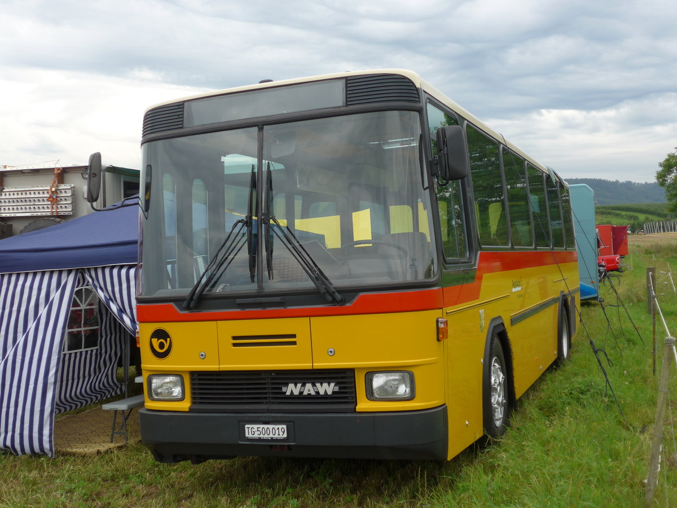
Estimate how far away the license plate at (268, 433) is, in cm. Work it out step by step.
Edges: (244, 431), (288, 432)
Actual size ≈ 29.1 cm
Apparent size = sqrt((288 - 244)^2 + (432 - 431)^2) = 44 px
Focal length ≈ 860 px
Distance = focal length * actual size / apparent size = 860 * 29.1 / 44 = 568.8 cm
